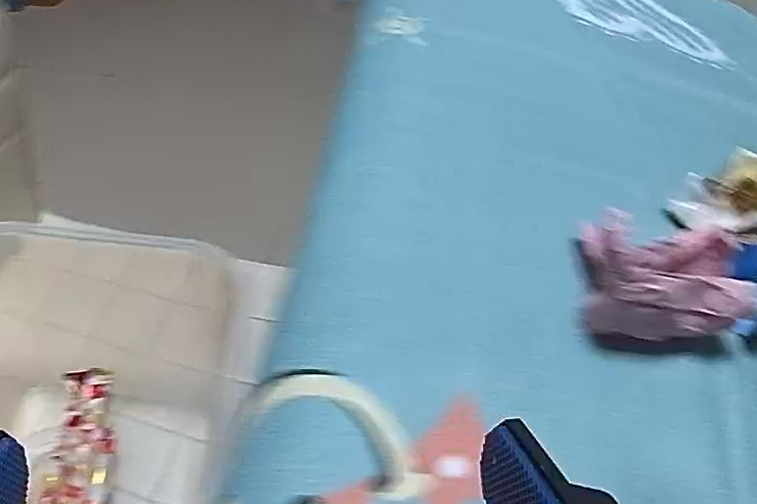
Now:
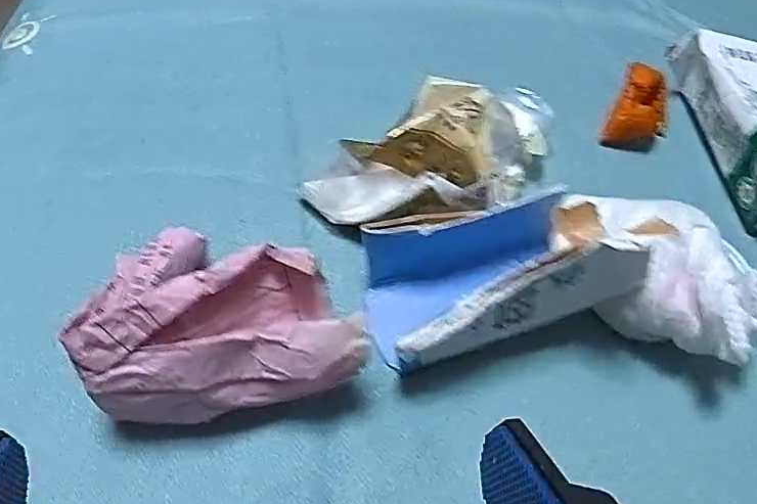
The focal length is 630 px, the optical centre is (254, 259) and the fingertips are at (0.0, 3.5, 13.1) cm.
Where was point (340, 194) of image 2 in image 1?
[698, 214]
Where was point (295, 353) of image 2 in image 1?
[728, 299]
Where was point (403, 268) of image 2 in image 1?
[741, 271]
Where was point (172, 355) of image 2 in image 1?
[676, 281]
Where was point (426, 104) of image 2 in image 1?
[742, 165]
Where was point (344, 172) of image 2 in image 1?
[697, 200]
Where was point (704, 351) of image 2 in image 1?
out of view
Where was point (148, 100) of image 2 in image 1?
[539, 112]
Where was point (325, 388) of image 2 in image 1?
[718, 334]
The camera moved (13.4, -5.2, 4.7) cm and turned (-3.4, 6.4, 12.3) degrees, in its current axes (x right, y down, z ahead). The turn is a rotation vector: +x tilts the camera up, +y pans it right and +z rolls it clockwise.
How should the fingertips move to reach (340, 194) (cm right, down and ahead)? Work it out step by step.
Same point in image 1: (698, 214)
Lens distortion: too large to triangulate
Depth ≈ 20.1 cm
Right of the camera = (x - centre x) · depth / focal length = (340 - 254) · 20.1 / 630 = 2.7 cm
Down from the camera = (y - centre y) · depth / focal length = (194 - 259) · 20.1 / 630 = -2.1 cm
From the fingertips = (right, down, depth) - fingertips = (2.7, -2.1, 20.1) - (0.0, 3.5, 13.1) = (2.7, -5.6, 7.0) cm
Is that point where the fingertips would close? no
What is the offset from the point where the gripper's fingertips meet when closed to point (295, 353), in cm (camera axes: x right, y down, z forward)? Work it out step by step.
Same point in image 1: (728, 299)
Lens distortion: too large to triangulate
Depth ≈ 14.5 cm
Right of the camera = (x - centre x) · depth / focal length = (295 - 254) · 14.5 / 630 = 0.9 cm
Down from the camera = (y - centre y) · depth / focal length = (353 - 259) · 14.5 / 630 = 2.2 cm
From the fingertips = (right, down, depth) - fingertips = (0.9, 2.2, 14.5) - (0.0, 3.5, 13.1) = (0.9, -1.3, 1.4) cm
Is that point where the fingertips would close? no
